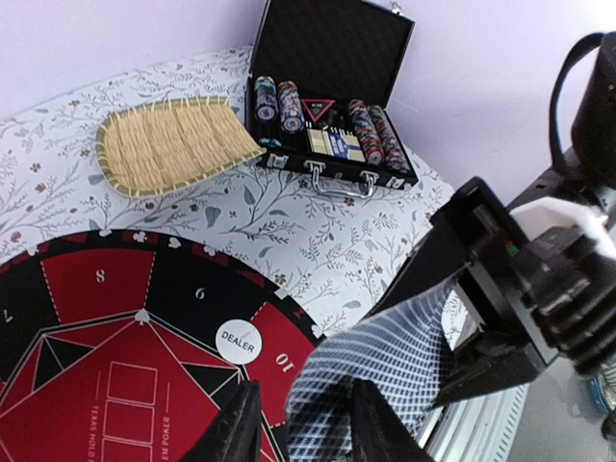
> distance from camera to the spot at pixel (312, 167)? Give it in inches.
19
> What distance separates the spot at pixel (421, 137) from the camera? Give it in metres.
0.70
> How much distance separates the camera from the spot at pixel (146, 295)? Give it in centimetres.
30
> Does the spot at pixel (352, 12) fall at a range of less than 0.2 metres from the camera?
Nope
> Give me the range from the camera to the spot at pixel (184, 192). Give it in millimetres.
394
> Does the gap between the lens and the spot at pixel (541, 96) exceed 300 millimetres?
Yep
